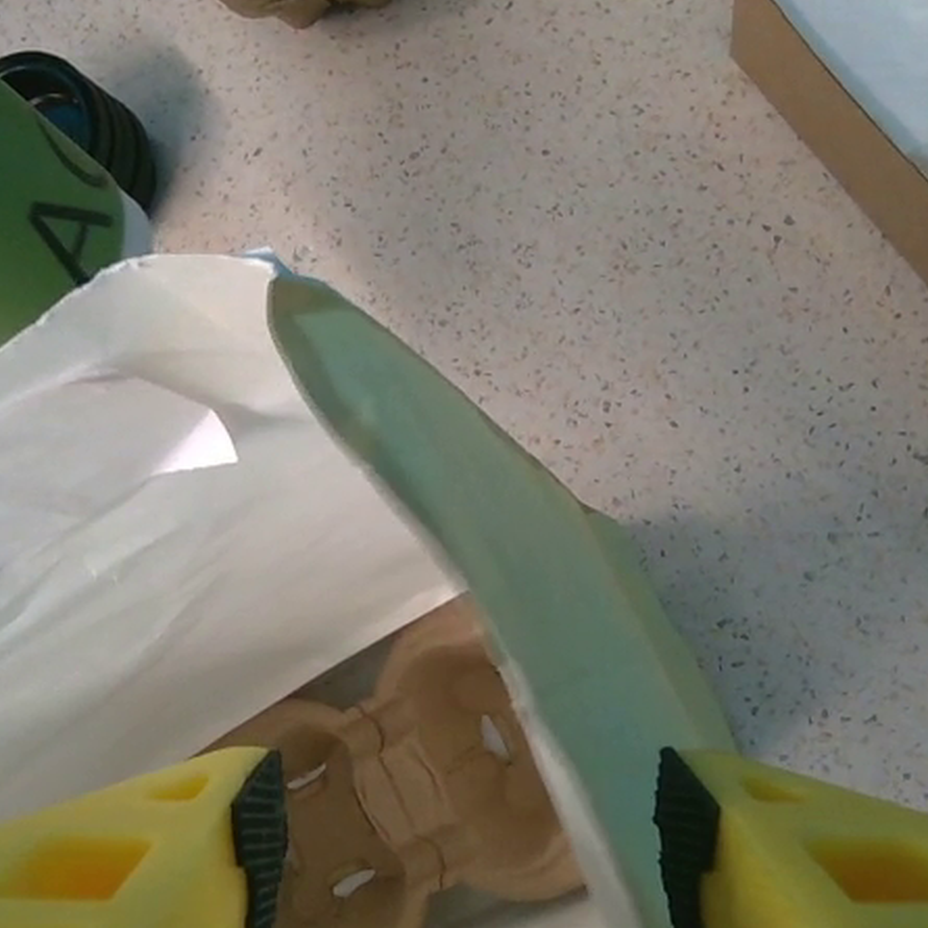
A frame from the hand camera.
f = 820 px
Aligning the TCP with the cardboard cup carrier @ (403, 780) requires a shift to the left.
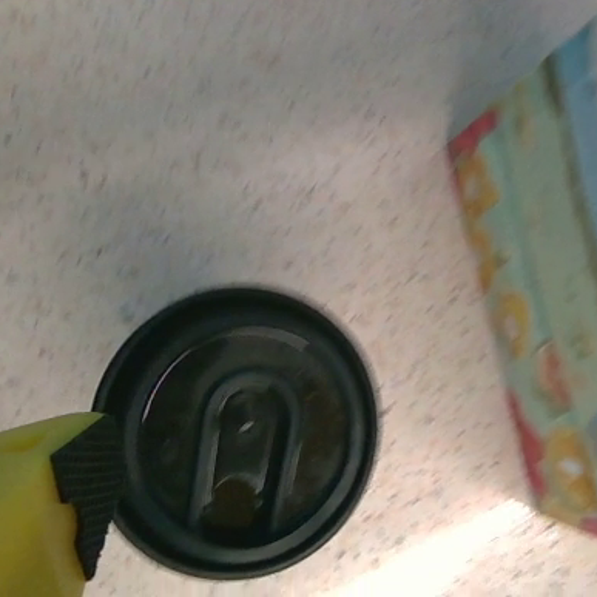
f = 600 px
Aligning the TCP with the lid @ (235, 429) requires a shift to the left.
